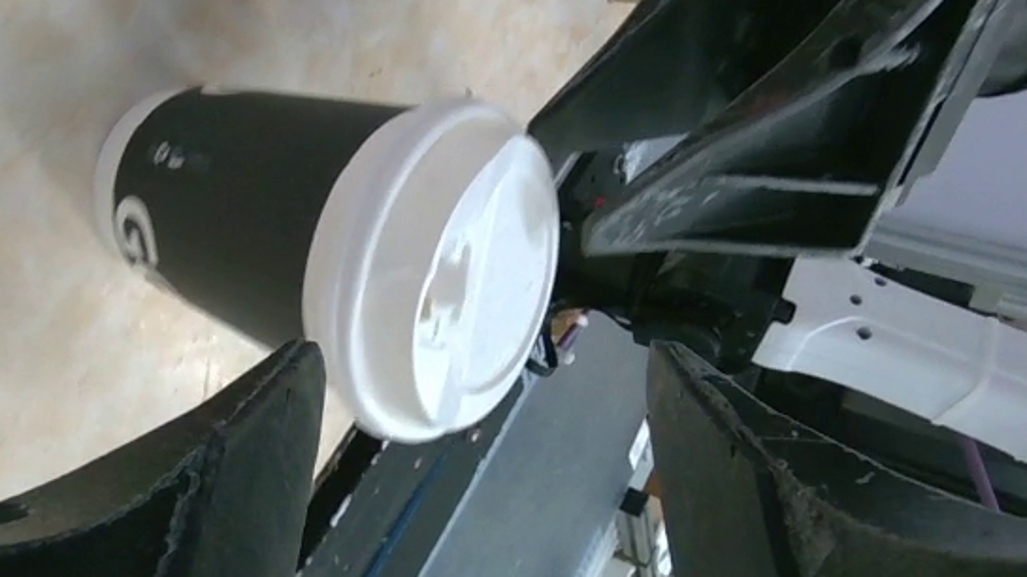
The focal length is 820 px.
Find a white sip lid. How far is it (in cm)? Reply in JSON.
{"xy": [432, 257], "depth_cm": 17.5}
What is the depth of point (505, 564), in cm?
62.7
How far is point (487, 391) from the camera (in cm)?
21.9
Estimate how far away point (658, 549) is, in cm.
102.3
